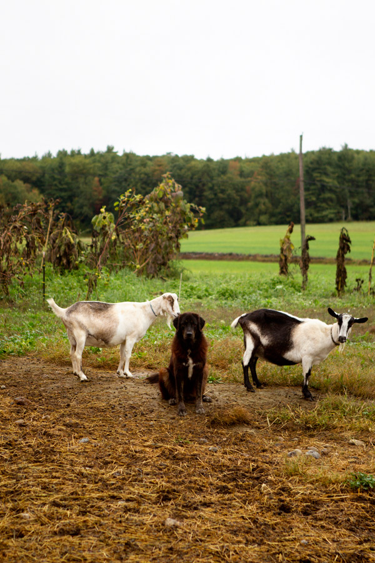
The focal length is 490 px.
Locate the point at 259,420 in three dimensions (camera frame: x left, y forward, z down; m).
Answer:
(-0.81, 5.57, 1.56)

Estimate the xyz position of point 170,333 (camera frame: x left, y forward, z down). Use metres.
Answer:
(0.33, 9.85, 1.03)

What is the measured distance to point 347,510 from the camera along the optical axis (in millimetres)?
3588

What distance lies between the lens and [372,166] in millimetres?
74250

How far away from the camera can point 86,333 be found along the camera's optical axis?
7.09 m

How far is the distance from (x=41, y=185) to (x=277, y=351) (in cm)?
5556

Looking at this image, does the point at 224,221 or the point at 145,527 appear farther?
the point at 224,221

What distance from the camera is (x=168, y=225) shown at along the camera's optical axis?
19438 millimetres

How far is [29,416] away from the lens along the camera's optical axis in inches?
213

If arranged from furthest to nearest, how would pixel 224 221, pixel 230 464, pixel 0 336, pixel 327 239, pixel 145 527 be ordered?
pixel 224 221
pixel 327 239
pixel 0 336
pixel 230 464
pixel 145 527

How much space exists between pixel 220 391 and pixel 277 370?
1.20 meters

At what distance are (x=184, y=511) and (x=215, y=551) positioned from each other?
516mm

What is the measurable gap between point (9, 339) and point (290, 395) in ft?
17.1

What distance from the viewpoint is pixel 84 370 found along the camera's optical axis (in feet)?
25.0

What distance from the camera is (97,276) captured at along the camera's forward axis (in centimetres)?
1326

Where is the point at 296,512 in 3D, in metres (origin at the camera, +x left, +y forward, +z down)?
(-0.78, 3.55, 1.66)

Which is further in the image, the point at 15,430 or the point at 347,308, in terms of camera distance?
the point at 347,308

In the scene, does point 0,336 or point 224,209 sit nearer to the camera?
point 0,336

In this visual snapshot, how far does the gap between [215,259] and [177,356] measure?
3247 cm

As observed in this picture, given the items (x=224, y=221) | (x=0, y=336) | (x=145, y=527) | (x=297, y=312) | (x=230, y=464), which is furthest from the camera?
(x=224, y=221)

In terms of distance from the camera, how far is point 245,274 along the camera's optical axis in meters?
23.1

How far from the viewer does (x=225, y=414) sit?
5.47 metres

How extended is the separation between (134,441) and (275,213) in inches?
2865
